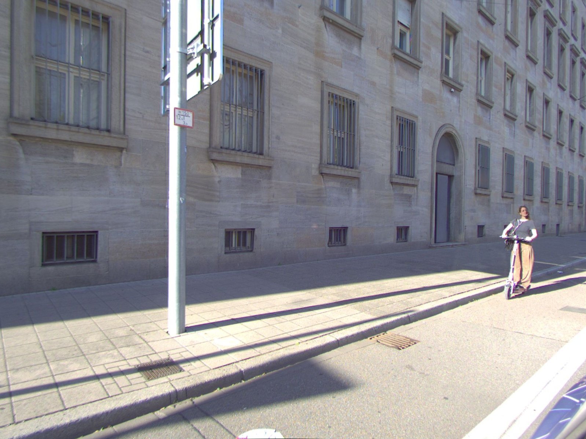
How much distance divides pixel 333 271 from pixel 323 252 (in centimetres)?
178

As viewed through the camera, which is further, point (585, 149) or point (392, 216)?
point (585, 149)

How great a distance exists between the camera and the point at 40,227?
5610mm

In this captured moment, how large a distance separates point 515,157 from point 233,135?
1716 cm

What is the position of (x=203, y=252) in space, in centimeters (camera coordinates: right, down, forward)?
(-187, 66, 754)

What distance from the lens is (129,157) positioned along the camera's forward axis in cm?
650

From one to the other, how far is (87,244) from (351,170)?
702cm

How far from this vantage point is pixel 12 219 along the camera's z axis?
539 cm

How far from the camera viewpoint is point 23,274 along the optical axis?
5.47m

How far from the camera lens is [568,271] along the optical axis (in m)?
10.3

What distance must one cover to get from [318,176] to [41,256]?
641 centimetres

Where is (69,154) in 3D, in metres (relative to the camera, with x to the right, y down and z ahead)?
(-3.68, -1.02, 5.86)

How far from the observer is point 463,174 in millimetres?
15605

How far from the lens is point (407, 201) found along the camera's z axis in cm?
1276

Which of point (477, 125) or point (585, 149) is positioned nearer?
point (477, 125)

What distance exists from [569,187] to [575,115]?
545 centimetres

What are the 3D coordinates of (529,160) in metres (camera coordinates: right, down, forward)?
(13.40, -3.21, 20.98)

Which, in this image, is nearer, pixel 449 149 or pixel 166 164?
pixel 166 164

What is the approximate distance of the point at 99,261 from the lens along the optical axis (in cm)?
619

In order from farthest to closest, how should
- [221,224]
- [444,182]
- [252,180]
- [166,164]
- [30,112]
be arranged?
[444,182] > [252,180] > [221,224] > [166,164] > [30,112]

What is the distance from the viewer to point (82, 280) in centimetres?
600

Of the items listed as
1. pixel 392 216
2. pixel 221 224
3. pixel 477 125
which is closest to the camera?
pixel 221 224

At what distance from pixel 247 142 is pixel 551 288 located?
24.1 ft
